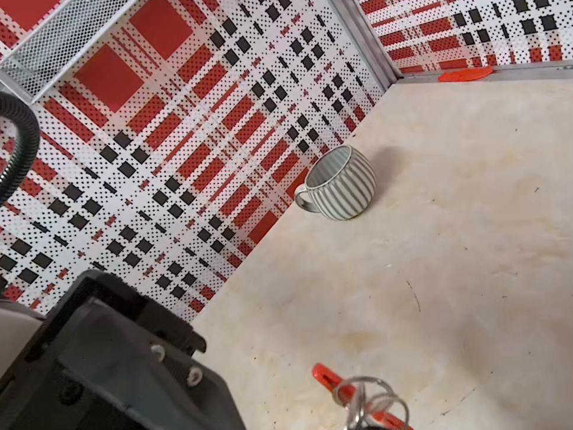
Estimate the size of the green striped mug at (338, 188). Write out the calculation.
Physical span: about 10.4 cm
Edge pixels: (321, 215), (362, 153)
Apparent span = sqrt((362 - 321)^2 + (215 - 153)^2) = 74 px
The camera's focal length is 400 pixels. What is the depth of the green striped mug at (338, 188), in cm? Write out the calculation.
Depth = focal length * physical span / apparent span = 400 * 10.4 / 74 = 56.2 cm
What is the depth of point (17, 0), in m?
0.549
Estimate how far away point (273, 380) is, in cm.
49.7
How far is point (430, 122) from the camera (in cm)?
63.4
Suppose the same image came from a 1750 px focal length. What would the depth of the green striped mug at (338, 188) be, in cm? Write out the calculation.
Depth = focal length * physical span / apparent span = 1750 * 10.4 / 74 = 245.9 cm
